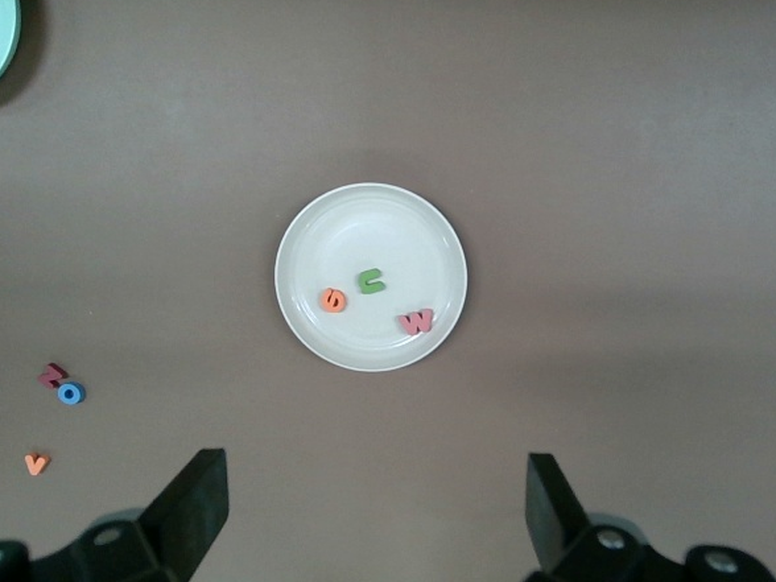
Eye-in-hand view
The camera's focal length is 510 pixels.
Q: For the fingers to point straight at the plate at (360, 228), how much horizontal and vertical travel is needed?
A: The offset is 4.2 centimetres to the left and 6.7 centimetres up.
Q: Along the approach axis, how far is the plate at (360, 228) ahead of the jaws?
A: Estimated 38.6 centimetres.
